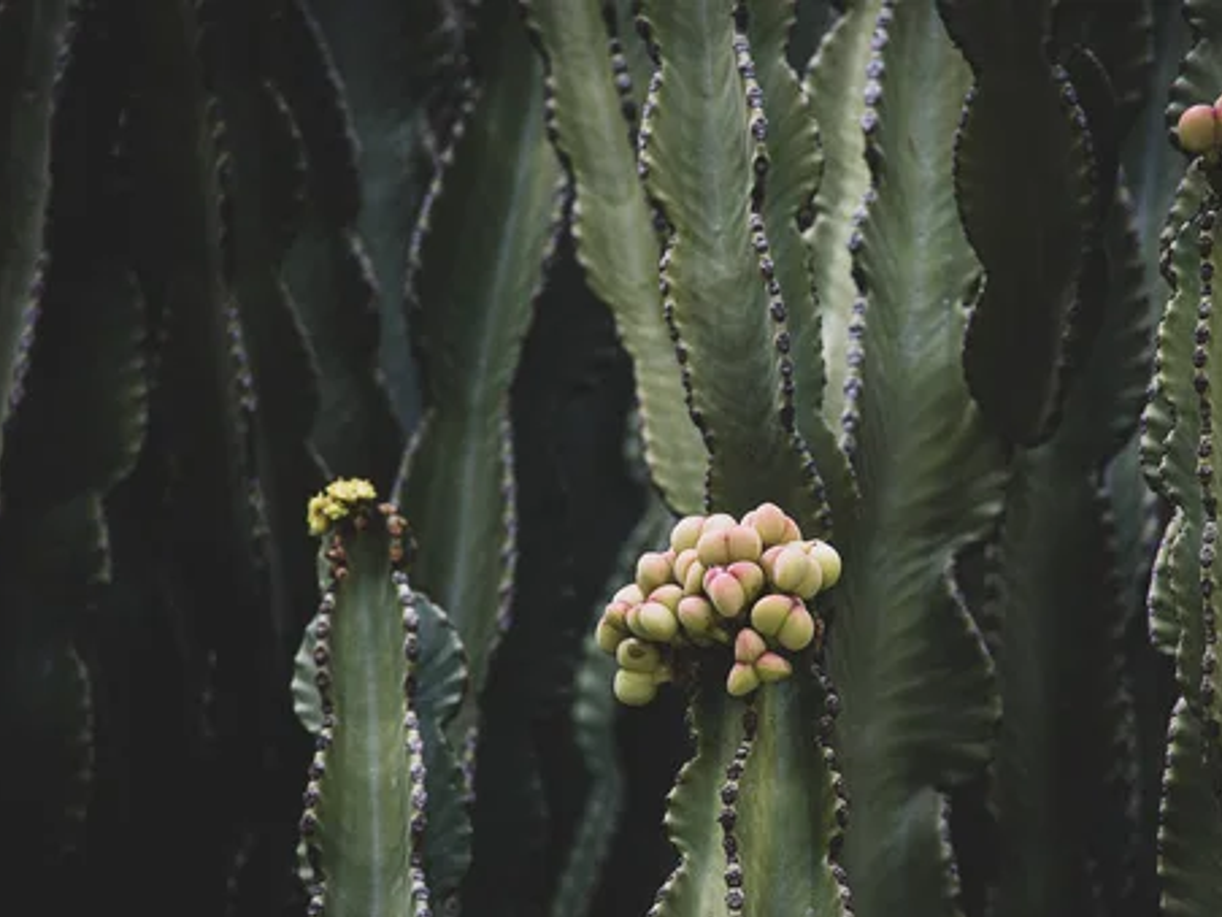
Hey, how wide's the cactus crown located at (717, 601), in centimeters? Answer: about 8.3cm
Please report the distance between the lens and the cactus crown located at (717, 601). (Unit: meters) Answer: about 0.851m
